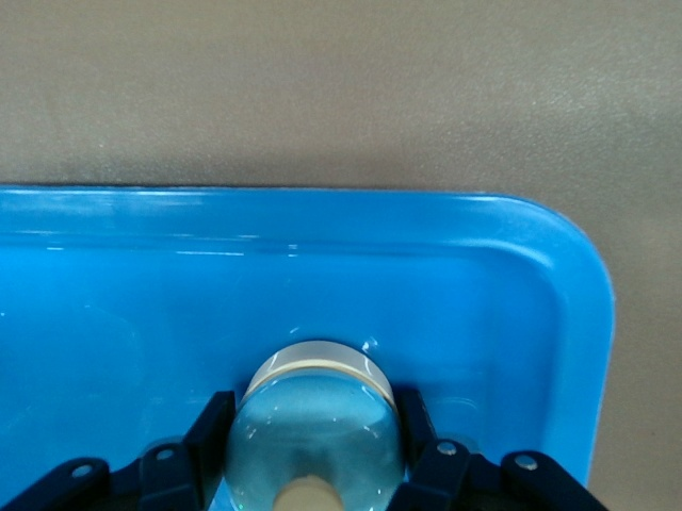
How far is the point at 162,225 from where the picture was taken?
4.47 inches

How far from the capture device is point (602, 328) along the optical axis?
11.2 centimetres

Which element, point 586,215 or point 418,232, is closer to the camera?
point 418,232

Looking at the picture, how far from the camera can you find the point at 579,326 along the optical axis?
0.113m

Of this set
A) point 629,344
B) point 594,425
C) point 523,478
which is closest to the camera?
point 523,478

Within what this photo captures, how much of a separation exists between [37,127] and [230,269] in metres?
0.084

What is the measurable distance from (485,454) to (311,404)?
0.074 meters

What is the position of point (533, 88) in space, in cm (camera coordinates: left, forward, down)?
(-6.0, 12.8, -5.3)

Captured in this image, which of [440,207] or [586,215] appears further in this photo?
[586,215]

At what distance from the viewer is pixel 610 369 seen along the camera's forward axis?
0.147m

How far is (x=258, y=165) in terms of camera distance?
0.140 meters

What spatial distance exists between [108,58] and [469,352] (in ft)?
0.523

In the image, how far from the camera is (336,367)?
0.452ft

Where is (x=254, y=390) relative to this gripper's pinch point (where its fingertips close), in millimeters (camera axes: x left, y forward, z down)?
(19, -26, -15)

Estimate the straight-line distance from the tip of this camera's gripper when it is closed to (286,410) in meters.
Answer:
0.042

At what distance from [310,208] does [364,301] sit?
49mm

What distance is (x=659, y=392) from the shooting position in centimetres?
14.8

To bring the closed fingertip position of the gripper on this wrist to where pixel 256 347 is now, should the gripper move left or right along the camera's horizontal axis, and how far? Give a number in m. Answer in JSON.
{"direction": "left", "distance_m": 0.022}

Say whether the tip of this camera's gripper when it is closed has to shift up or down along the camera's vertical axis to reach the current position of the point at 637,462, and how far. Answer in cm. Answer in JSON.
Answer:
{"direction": "down", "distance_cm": 1.8}

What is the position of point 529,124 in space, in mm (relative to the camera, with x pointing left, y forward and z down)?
(-59, 131, -43)

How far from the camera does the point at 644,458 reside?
0.506 ft

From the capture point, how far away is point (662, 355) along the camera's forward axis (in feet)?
0.474

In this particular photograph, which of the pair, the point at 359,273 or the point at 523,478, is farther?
the point at 359,273

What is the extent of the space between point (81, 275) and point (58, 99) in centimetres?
6.2

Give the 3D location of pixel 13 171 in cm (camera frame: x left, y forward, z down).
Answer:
(11.9, 14.8, -3.1)

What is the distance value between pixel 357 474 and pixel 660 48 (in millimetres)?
156

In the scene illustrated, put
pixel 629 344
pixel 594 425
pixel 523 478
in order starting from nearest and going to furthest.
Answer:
pixel 523 478, pixel 594 425, pixel 629 344
